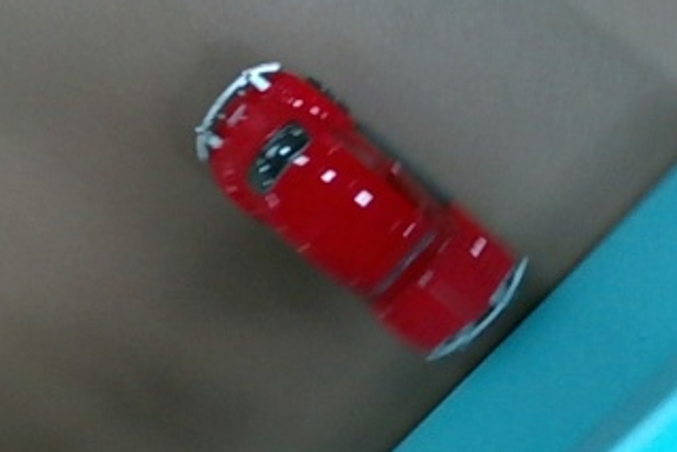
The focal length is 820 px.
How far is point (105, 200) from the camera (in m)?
0.29
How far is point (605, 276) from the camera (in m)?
0.25
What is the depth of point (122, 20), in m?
0.27
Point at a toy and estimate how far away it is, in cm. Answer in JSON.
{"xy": [289, 153], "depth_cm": 24.1}
